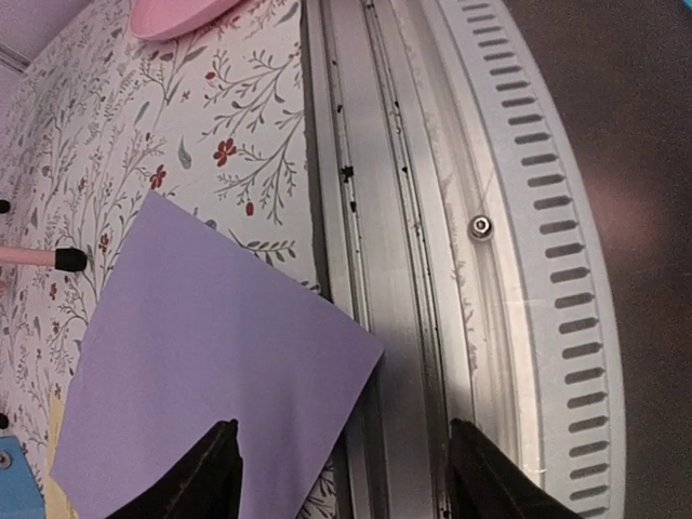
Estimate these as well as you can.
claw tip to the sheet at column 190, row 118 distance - 9.4 inches.
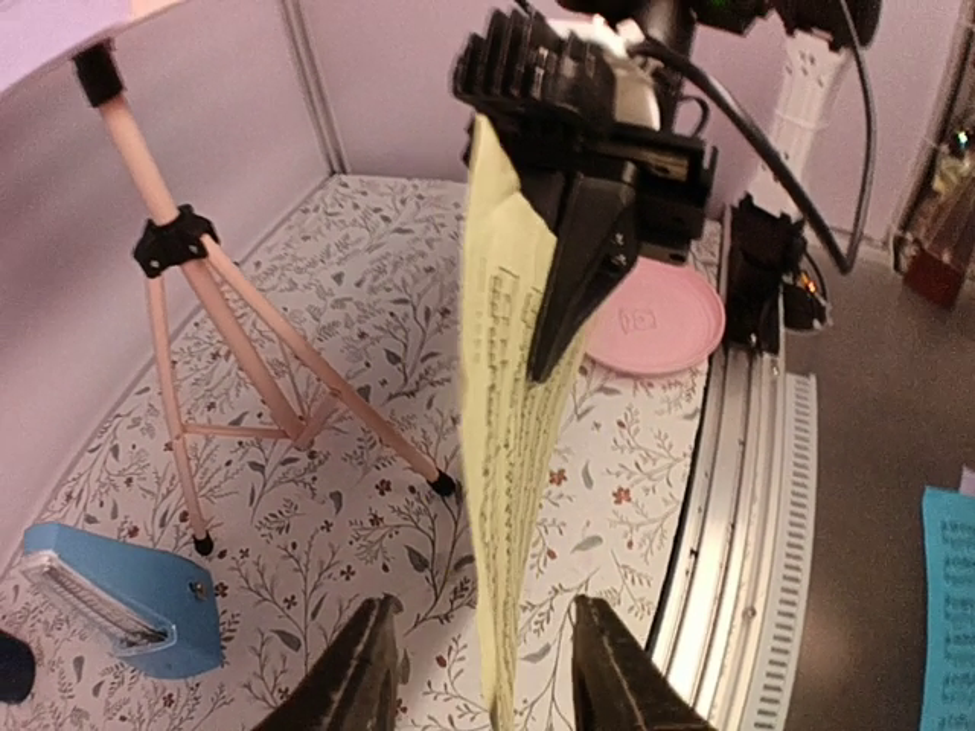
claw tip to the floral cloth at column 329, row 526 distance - 16.4 inches.
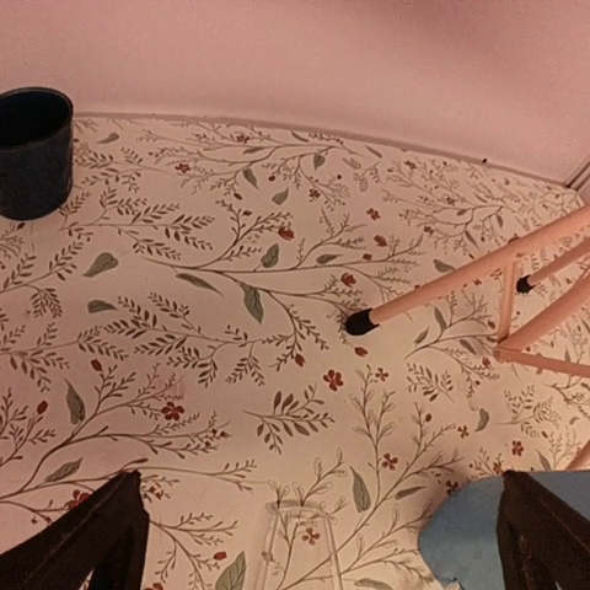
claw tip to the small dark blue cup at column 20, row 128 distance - 15.1 inches.
